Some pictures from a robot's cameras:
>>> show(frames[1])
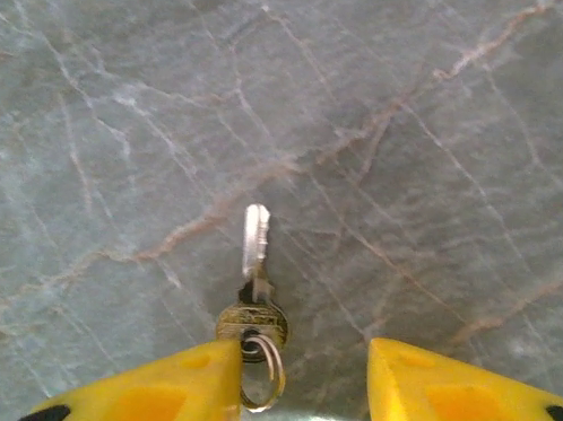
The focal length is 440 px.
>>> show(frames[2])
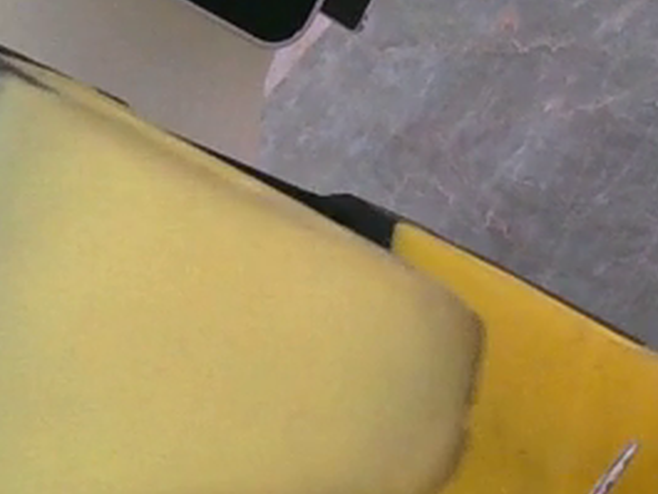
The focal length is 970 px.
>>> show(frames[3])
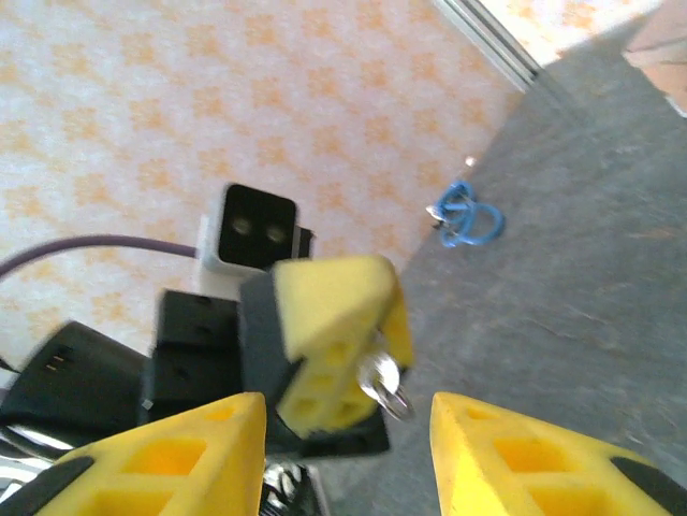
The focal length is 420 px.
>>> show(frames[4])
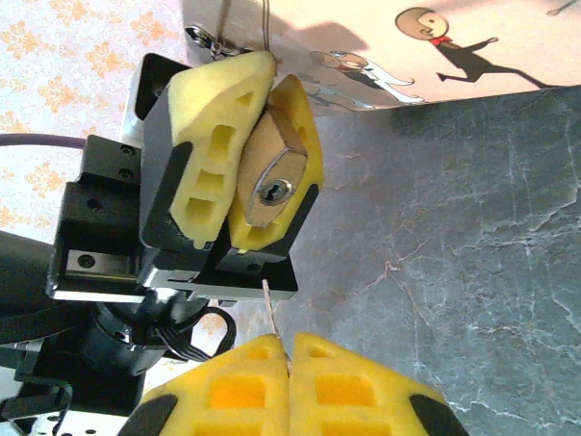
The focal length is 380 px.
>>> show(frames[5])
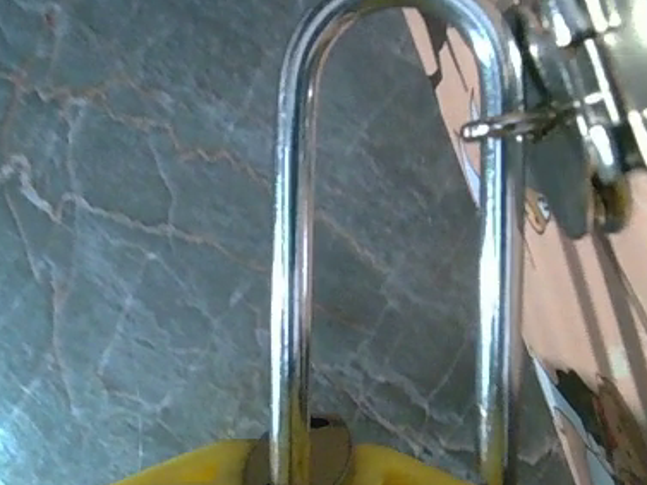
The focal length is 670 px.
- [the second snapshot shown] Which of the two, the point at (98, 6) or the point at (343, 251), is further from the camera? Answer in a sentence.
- Of the point at (98, 6) and the point at (343, 251), the one farther from the camera is the point at (98, 6).
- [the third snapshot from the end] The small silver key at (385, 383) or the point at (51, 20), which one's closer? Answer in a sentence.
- Of the small silver key at (385, 383) and the point at (51, 20), the one nearer the lens is the small silver key at (385, 383).
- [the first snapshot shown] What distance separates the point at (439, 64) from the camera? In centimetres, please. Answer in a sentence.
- The distance between the lens and the point at (439, 64) is 8.4 cm.
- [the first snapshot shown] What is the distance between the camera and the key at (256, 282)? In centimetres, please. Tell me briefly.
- The depth at the key at (256, 282) is 9.5 cm.
